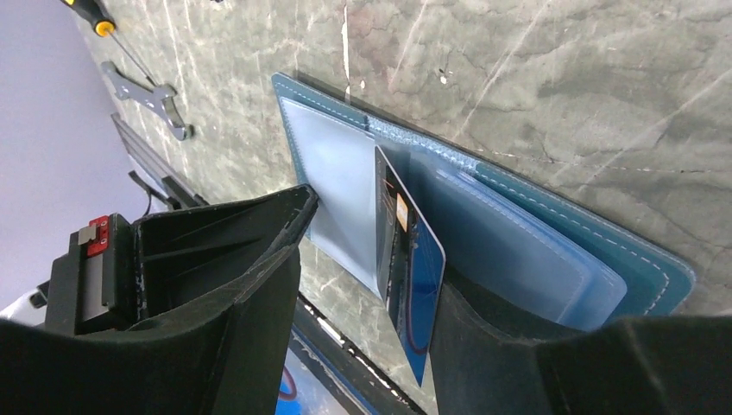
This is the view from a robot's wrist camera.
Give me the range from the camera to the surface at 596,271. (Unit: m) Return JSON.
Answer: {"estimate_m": 0.097}
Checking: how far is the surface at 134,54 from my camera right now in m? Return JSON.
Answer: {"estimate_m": 0.336}
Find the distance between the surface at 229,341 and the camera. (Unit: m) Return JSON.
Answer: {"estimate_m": 0.077}
